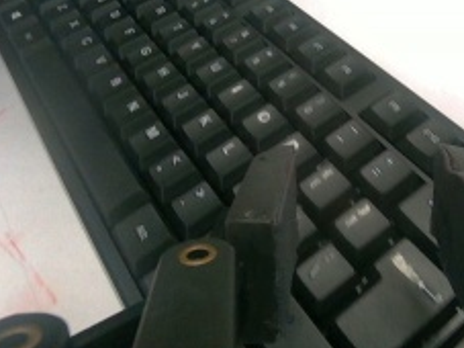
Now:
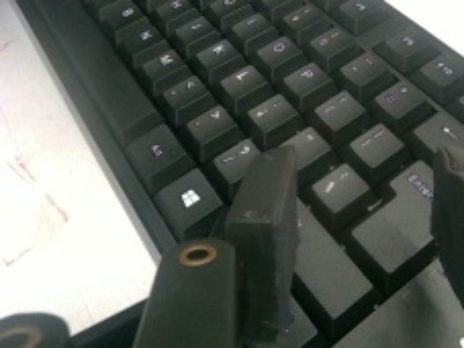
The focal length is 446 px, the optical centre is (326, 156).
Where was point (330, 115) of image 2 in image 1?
[315, 191]
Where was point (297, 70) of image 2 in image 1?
[282, 140]
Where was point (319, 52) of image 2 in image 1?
[305, 120]
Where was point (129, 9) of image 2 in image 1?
[118, 77]
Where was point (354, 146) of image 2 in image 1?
[339, 225]
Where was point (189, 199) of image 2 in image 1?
hidden
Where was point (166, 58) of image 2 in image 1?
[152, 131]
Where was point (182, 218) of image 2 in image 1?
hidden
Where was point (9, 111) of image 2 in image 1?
[1, 184]
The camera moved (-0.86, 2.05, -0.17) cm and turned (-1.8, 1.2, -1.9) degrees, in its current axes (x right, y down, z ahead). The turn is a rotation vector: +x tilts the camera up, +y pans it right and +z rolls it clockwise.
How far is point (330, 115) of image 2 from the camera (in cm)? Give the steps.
In image 1: (315, 191)
Lens distortion: small
Without the rotation = (315, 191) rotated by (1.8, -1.2, 1.9) degrees = (305, 176)
Parallax in y = 176 - 115 = 61 px
Pixels from centre = 176 - 156 = 20 px
Depth = (focal length · move down - pixels from centre · move ahead) / parallax = (446 · 2.05 - 20 · (-0.17)) / 61 = (914.3 - (-3.4)) / 61 = 917.7 / 61 = 15.0 cm
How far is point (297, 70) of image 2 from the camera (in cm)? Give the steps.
In image 1: (282, 140)
Lens distortion: small
Without the rotation = (282, 140) rotated by (1.8, -1.2, 1.9) degrees = (273, 124)
Parallax in y = 124 - 70 = 54 px
Pixels from centre = 124 - 156 = -32 px
Depth = (focal length · move down - pixels from centre · move ahead) / parallax = (446 · 2.05 - (-32) · (-0.17)) / 54 = (914.3 - 5.44) / 54 = 908.86 / 54 = 16.8 cm
